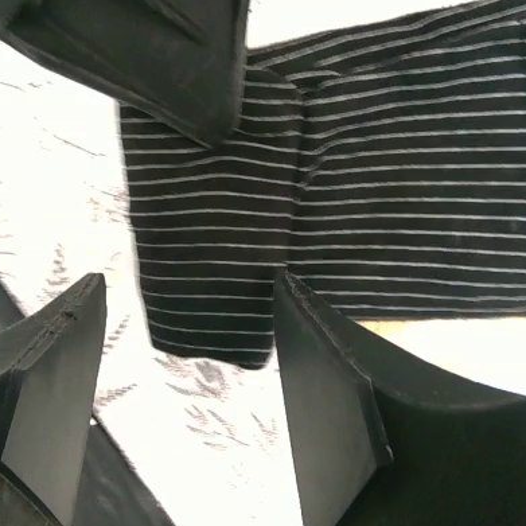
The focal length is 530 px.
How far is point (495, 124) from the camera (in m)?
0.141
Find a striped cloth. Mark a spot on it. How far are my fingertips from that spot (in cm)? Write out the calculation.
Where the fingertips would meet: pixel (189, 286), depth ~ 14.9 cm
Striped cloth: pixel (425, 162), depth ~ 14.7 cm
Ahead = object depth - fingertip depth = 14.7 - 14.9 = -0.2 cm
Right of the fingertips ~ 6.6 cm
Down from the fingertips ~ -3.5 cm
Straight-line distance = sqrt(ahead**2 + right**2 + down**2) = sqrt((-0.2)**2 + 6.6**2 + (-3.5)**2) = 7.5 cm
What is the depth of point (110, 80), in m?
0.122
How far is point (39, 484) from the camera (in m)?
0.085
